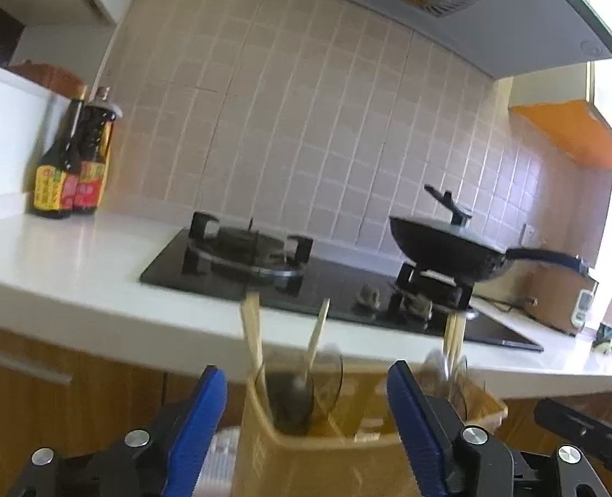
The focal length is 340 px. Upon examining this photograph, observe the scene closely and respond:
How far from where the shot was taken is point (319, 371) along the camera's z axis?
0.214 m

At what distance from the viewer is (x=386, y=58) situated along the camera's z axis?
0.877 m

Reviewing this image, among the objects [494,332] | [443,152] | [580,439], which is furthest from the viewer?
[443,152]

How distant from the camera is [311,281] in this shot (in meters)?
0.577

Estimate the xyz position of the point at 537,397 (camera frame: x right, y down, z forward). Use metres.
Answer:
(0.422, 0.257, 0.466)

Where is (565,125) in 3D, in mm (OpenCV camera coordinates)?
(903, -464, 884)

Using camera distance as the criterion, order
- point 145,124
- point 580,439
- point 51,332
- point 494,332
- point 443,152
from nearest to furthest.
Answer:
point 580,439, point 51,332, point 494,332, point 145,124, point 443,152

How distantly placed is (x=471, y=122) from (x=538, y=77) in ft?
1.086

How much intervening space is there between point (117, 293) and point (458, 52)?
3.757 feet

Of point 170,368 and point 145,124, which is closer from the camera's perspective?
point 170,368

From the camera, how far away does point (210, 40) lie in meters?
0.765

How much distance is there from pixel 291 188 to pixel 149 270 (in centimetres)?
55.8

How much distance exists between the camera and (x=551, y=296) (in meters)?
0.923

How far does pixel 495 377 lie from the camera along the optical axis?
1.298 feet

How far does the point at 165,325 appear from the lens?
0.283 m

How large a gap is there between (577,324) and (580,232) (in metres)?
0.477

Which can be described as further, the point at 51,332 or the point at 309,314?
the point at 309,314

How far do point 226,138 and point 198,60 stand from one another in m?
0.239

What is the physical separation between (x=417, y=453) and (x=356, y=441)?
0.080 meters

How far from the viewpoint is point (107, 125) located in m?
0.642

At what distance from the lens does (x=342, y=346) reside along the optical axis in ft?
1.122

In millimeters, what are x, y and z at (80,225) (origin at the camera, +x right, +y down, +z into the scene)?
(-426, -55, 543)

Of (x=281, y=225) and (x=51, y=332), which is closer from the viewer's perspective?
(x=51, y=332)
